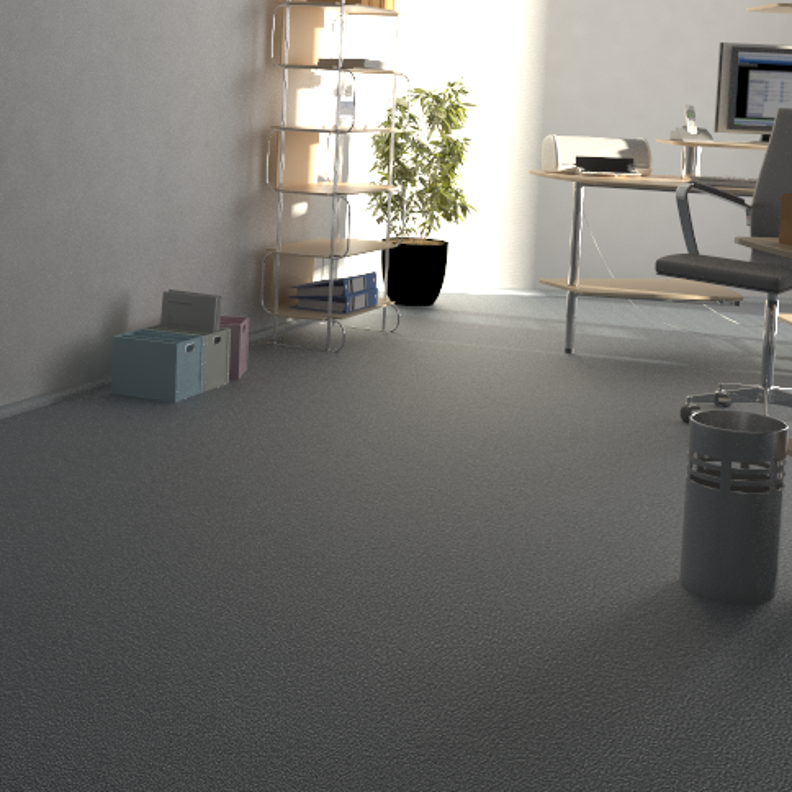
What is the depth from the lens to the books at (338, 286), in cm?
607.3
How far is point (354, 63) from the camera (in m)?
6.08
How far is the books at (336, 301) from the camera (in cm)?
607.3
